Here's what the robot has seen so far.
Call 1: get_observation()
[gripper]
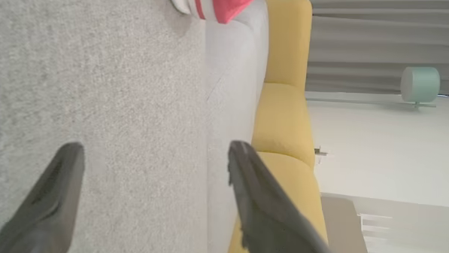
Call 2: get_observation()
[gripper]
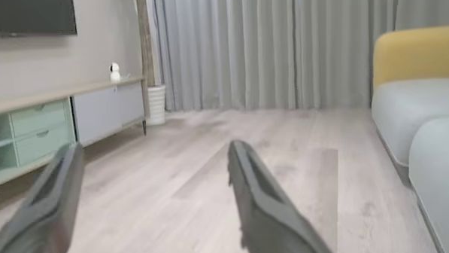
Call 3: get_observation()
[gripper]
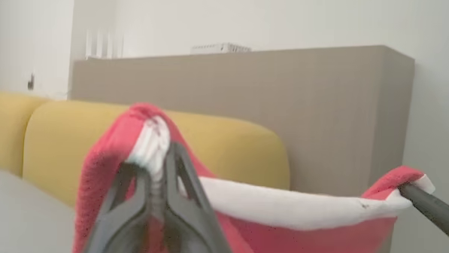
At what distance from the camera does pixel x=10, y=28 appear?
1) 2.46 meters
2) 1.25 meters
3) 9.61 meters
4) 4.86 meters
1)
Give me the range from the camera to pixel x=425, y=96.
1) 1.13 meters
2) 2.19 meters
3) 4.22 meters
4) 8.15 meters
1)
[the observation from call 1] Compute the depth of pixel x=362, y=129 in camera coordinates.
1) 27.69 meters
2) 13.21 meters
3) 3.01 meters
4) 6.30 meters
3)
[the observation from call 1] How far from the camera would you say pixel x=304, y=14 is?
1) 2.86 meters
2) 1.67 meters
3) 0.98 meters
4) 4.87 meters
1)
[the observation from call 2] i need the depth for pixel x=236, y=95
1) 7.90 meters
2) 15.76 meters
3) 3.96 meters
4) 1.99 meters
3)
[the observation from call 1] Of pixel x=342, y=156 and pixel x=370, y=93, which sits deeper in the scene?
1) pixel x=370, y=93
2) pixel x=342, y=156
1)
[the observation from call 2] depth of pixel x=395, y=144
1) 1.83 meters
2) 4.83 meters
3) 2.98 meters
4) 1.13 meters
1)
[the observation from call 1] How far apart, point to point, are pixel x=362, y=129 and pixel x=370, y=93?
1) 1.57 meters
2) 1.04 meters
2)
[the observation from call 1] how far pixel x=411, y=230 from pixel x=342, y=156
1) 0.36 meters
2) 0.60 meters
2)
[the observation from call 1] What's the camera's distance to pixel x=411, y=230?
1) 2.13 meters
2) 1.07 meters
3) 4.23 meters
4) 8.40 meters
1)
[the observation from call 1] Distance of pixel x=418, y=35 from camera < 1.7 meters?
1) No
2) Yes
1)
